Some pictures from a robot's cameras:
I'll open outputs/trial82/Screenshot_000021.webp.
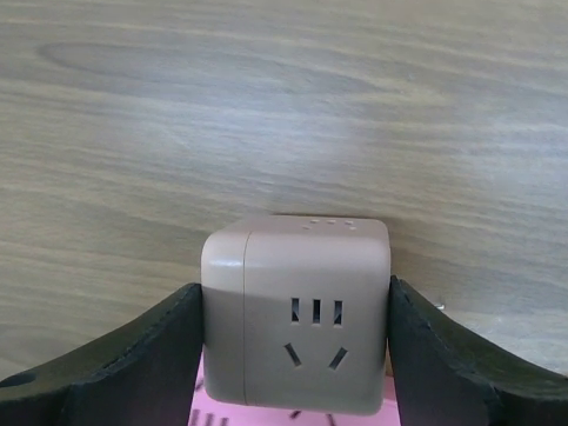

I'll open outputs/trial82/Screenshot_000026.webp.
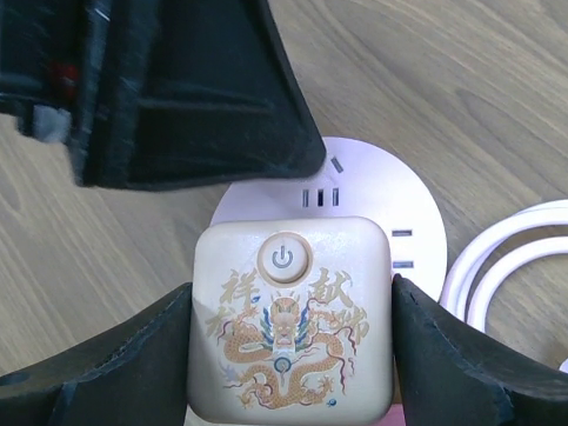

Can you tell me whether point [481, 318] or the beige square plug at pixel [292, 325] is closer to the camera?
beige square plug at pixel [292, 325]
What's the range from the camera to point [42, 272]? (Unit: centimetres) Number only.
26.2
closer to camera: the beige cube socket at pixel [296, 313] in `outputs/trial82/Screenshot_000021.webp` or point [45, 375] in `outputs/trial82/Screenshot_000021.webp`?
point [45, 375] in `outputs/trial82/Screenshot_000021.webp`
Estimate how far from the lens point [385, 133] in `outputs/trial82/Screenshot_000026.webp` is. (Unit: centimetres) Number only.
22.6
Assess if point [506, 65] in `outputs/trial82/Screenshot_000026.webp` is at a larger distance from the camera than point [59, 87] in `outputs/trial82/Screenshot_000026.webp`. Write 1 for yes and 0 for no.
1
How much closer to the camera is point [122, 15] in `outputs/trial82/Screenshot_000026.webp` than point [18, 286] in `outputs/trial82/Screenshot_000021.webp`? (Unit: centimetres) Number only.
14.5
